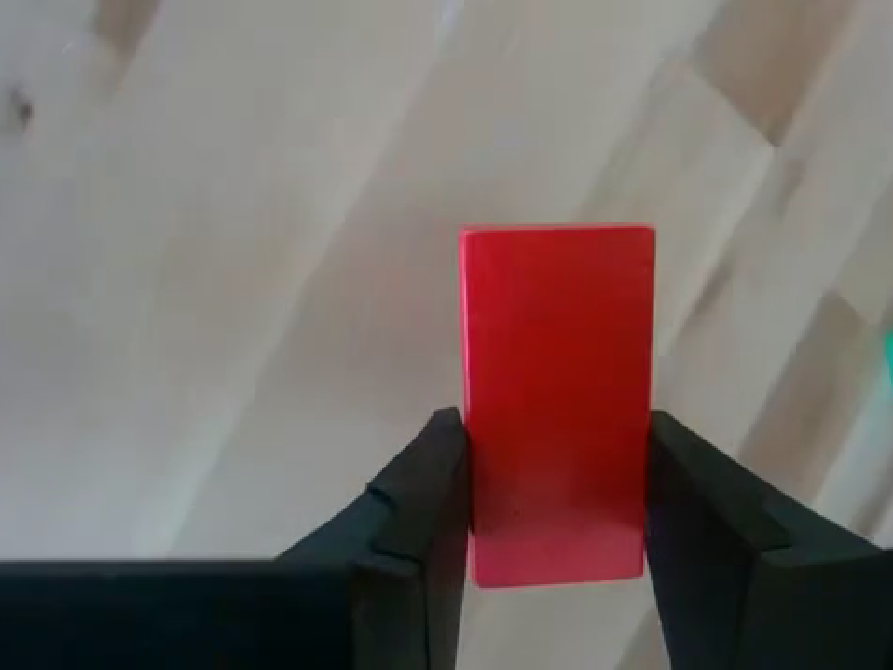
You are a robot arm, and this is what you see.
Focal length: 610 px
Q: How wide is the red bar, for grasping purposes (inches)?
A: ~1.1 inches.
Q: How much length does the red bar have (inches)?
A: ~2.2 inches.
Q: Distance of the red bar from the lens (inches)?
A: ~3.7 inches.
